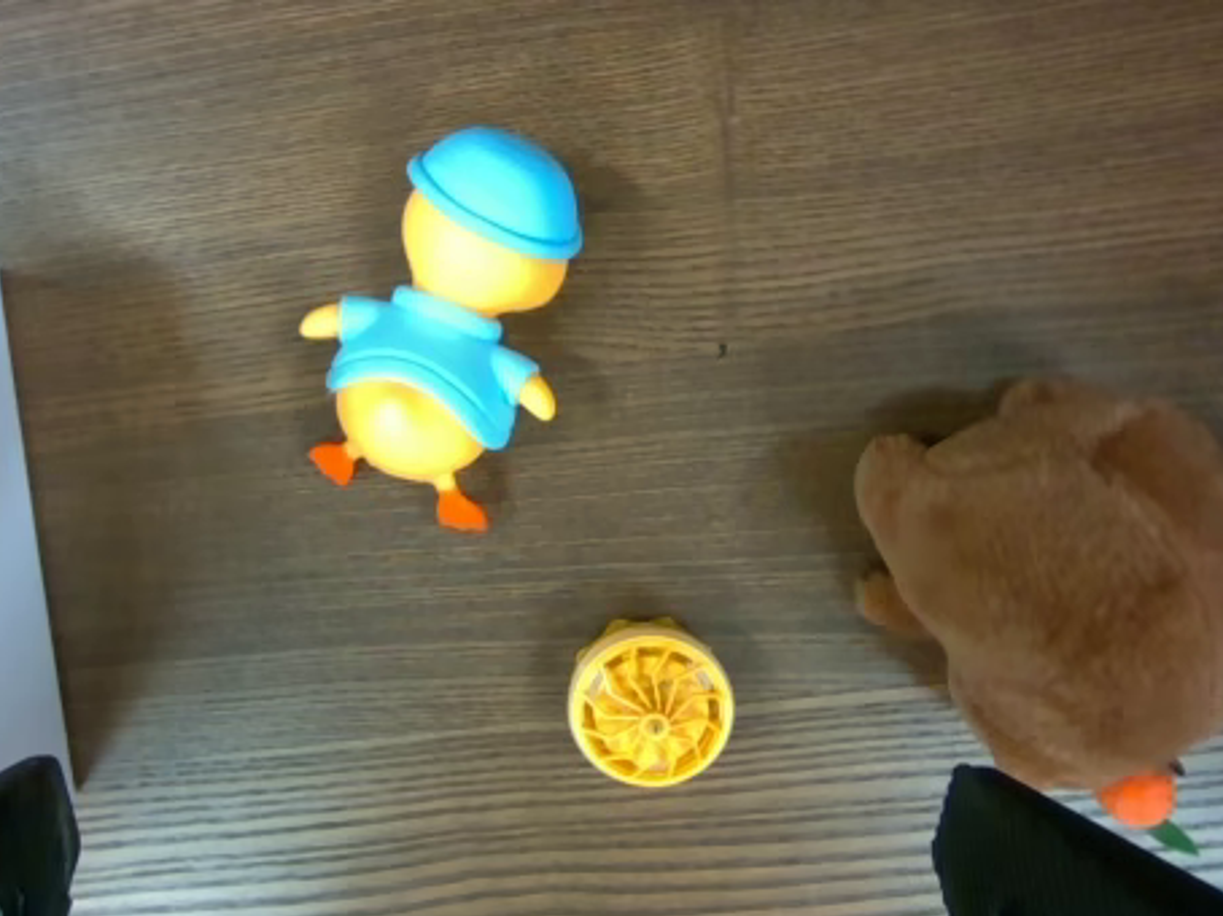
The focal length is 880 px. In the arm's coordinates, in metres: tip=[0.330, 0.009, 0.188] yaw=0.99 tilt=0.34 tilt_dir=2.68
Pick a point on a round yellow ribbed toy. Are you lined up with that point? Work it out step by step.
Round yellow ribbed toy: at (647, 696)
Where the gripper would land: (538, 529)
Error right in the image ≈ 0.035 m
Error up in the image ≈ -0.048 m
Image right, in the arm's axes = (cos(yaw), sin(yaw)) = (cos(0.99), sin(0.99)) = (0.549, 0.836)
Image up, in the arm's axes = (-sin(yaw), cos(yaw)) = (-0.836, 0.549)
Move = error right × image right + error up × image up = 0.035 × (0.549, 0.836) + (-0.048) × (-0.836, 0.549) = (0.059, 0.003) m
Target = tip + move = (0.330, 0.009) + (0.059, 0.003) = (0.389, 0.012) m
Distance to move = √(0.059² + 0.003²) = 0.059 m
Lined up (within 0.02 m)? 0.059 ≥ 0.02, so no
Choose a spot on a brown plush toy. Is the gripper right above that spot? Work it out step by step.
Brown plush toy: at (1062, 526)
Where the gripper would land: (538, 529)
Error right in the image ≈ 0.125 m
Error up in the image ≈ 0.015 m
Image right, in the arm's axes = (cos(yaw), sin(yaw)) = (cos(0.99), sin(0.99)) = (0.549, 0.836)
Image up, in the arm's axes = (-sin(yaw), cos(yaw)) = (-0.836, 0.549)
Move = error right × image right + error up × image up = 0.125 × (0.549, 0.836) + 0.015 × (-0.836, 0.549) = (0.056, 0.113) m
Target = tip + move = (0.330, 0.009) + (0.056, 0.113) = (0.386, 0.122) m
Distance to move = √(0.056² + 0.113²) = 0.126 m
Lined up (within 0.02 m)? 0.126 ≥ 0.02, so no
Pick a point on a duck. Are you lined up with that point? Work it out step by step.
Duck: at (432, 389)
Where the gripper would land: (538, 529)
Error right in the image ≈ -0.029 m
Error up in the image ≈ 0.047 m
Image right, in the arm's axes = (cos(yaw), sin(yaw)) = (cos(0.99), sin(0.99)) = (0.549, 0.836)
Image up, in the arm's axes = (-sin(yaw), cos(yaw)) = (-0.836, 0.549)
Move = error right × image right + error up × image up = -0.029 × (0.549, 0.836) + 0.047 × (-0.836, 0.549) = (-0.055, 0.002) m
Target = tip + move = (0.330, 0.009) + (-0.055, 0.002) = (0.275, 0.011) m
Distance to move = √((-0.055)² + 0.002²) = 0.055 m
Lined up (within 0.02 m)? 0.055 ≥ 0.02, so no
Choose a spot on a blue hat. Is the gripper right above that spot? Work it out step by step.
Blue hat: at (486, 176)
Where the gripper would land: (538, 529)
Error right in the image ≈ -0.015 m
Error up in the image ≈ 0.104 m
Image right, in the arm's axes = (cos(yaw), sin(yaw)) = (cos(0.99), sin(0.99)) = (0.549, 0.836)
Image up, in the arm's axes = (-sin(yaw), cos(yaw)) = (-0.836, 0.549)
Move = error right × image right + error up × image up = -0.015 × (0.549, 0.836) + 0.104 × (-0.836, 0.549) = (-0.095, 0.045) m
Target = tip + move = (0.330, 0.009) + (-0.095, 0.045) = (0.235, 0.054) m
Distance to move = √((-0.095)² + 0.045²) = 0.105 m
Lined up (within 0.02 m)? 0.105 ≥ 0.02, so no
